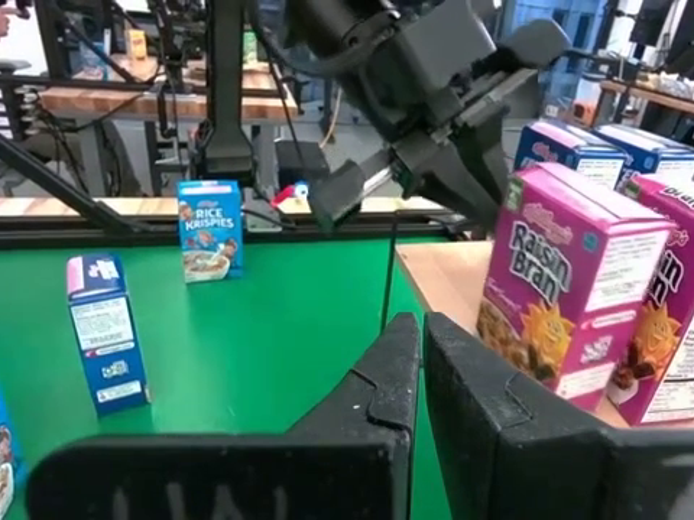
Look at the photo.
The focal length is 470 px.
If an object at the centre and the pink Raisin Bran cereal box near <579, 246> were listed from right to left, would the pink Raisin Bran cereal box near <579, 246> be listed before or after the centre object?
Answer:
before
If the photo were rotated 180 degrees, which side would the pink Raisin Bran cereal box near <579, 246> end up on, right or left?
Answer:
left
